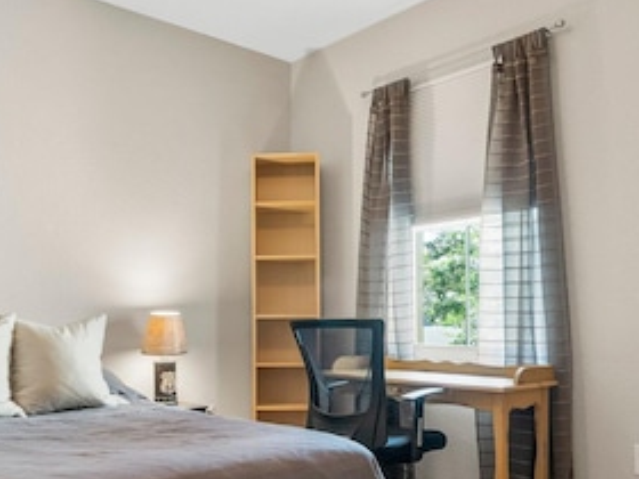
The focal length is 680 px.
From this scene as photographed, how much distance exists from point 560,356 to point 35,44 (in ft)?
9.65

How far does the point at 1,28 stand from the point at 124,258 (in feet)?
4.21

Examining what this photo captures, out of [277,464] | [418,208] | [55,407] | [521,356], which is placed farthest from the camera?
[418,208]

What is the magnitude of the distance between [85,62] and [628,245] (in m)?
2.77

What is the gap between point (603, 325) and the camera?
3.10 meters

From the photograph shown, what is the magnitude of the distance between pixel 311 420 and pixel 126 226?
5.07 ft

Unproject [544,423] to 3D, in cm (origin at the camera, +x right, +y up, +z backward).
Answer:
(97, -82, -305)

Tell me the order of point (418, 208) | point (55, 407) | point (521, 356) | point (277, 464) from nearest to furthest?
point (277, 464), point (55, 407), point (521, 356), point (418, 208)

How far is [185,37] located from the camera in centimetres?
412

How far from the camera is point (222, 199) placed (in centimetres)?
416

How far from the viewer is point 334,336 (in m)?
2.90

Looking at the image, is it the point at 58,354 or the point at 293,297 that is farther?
the point at 293,297

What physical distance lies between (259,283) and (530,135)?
1.80 m

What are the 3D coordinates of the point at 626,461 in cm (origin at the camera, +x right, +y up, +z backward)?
(128, -95, -295)

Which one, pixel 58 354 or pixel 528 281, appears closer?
pixel 58 354

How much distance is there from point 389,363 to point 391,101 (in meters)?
1.44

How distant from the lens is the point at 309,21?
413 centimetres

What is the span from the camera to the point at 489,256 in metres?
3.43

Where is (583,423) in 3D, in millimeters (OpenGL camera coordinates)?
(1151, -824, -3101)

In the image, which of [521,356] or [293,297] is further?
[293,297]

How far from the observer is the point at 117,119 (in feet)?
12.3

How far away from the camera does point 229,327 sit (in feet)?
13.5

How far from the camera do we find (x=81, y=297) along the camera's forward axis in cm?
345
